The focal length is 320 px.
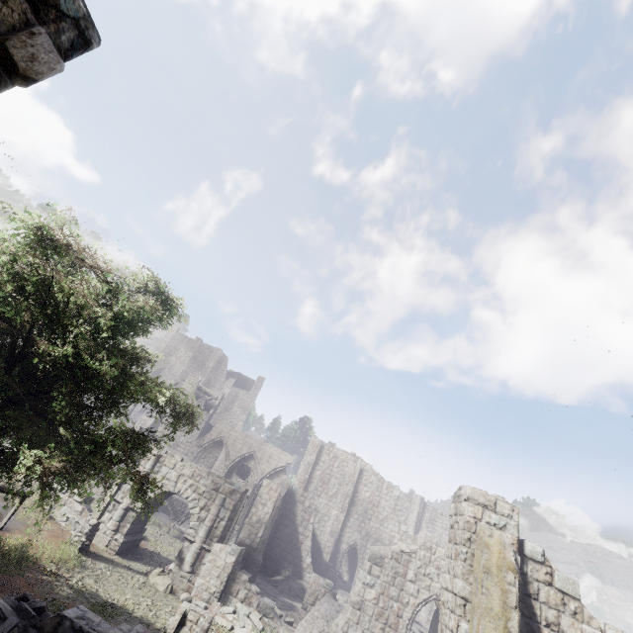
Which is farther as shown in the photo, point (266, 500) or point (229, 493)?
point (266, 500)

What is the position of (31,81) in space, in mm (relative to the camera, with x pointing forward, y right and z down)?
(1762, -1588, -1308)

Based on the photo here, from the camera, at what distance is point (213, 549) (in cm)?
1584

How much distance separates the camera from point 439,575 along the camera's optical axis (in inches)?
596

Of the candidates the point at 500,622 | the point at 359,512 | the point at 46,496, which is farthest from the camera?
the point at 359,512

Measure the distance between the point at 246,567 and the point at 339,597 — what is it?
356 inches

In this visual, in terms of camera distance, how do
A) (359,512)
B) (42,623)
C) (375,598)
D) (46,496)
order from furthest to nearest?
(359,512), (375,598), (42,623), (46,496)

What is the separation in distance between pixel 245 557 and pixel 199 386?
108 feet

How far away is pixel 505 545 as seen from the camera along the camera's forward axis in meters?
7.89

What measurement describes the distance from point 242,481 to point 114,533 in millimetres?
20828

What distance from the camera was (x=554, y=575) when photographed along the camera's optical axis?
8.03 metres

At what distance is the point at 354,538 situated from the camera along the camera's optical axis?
106 feet

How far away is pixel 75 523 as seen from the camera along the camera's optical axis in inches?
632

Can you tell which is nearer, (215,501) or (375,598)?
(375,598)

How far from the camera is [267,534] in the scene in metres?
20.3

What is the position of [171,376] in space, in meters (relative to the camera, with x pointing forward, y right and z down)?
(56.81, -26.01, 10.74)

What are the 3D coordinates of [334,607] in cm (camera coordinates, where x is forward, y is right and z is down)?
(1709, 99, 1573)

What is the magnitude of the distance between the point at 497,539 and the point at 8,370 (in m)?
12.0

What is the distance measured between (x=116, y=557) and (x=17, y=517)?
476 centimetres

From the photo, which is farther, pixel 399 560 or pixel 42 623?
pixel 399 560

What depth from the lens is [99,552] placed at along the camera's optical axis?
49.8ft

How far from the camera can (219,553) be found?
51.6 feet

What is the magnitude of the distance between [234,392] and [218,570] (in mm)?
44931
